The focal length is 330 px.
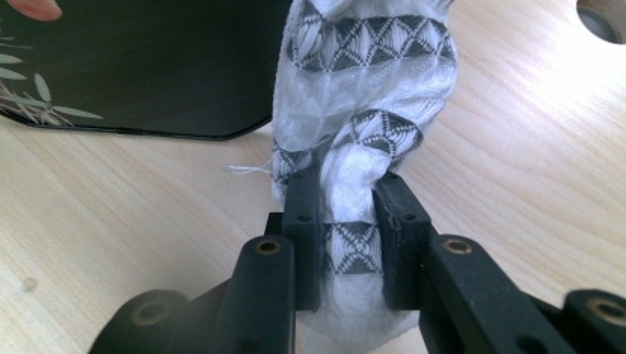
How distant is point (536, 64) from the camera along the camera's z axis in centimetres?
21.3

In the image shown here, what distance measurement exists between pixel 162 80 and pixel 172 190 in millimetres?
61

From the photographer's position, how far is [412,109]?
0.292ft

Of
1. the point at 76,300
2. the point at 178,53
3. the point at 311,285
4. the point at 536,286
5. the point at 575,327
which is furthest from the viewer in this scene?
the point at 536,286

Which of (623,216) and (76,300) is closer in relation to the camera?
(76,300)

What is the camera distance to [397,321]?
8.3 centimetres

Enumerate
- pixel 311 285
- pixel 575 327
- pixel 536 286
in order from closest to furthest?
1. pixel 575 327
2. pixel 311 285
3. pixel 536 286

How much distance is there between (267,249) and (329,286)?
0.069ft

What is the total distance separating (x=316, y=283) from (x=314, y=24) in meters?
0.07

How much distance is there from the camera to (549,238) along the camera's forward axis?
178 mm

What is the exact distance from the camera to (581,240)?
0.590 ft

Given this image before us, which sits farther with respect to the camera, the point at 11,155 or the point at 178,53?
the point at 11,155

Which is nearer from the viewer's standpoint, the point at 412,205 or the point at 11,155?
the point at 412,205

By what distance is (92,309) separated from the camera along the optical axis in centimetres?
14.7

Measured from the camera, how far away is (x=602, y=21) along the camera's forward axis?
0.24m

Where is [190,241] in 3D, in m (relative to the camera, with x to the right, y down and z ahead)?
(-0.059, 0.032, 0.159)

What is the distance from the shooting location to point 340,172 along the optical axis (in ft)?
0.28

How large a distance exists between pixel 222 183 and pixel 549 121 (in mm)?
199

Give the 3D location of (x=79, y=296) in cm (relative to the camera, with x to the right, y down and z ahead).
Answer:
(-10.6, 5.4, 14.8)

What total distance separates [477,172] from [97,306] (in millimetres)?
204

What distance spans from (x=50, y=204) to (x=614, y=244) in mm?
297

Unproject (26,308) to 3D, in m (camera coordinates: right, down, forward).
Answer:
(-0.127, 0.058, 0.144)

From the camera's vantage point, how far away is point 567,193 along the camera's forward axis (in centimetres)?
18.8
